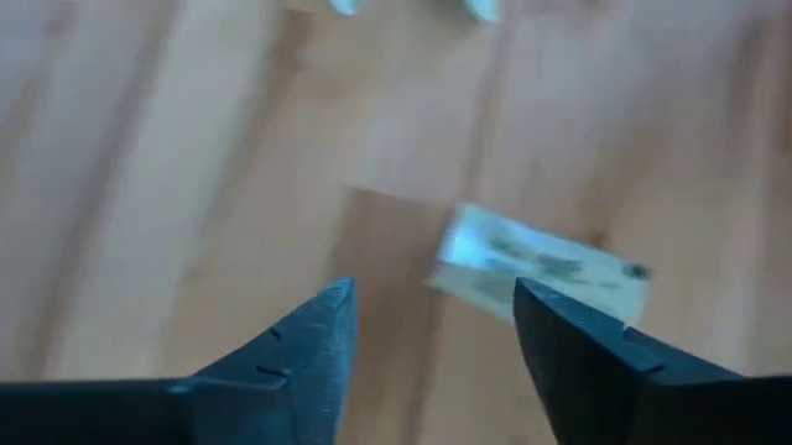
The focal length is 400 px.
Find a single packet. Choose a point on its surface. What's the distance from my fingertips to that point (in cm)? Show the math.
Where the fingertips would meet: at (441, 292), depth ≈ 10.9 cm
Single packet: at (537, 267), depth ≈ 13.0 cm
Ahead = object depth - fingertip depth = 13.0 - 10.9 = 2.1 cm
Right of the fingertips ≈ 3.3 cm
Down from the fingertips ≈ -0.5 cm
Total distance = sqrt(ahead^2 + right^2 + down^2) = sqrt(2.1^2 + 3.3^2 + (-0.5)^2) = 3.9 cm
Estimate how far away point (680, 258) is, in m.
0.13
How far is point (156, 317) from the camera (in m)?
0.14
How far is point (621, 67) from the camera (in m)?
0.14
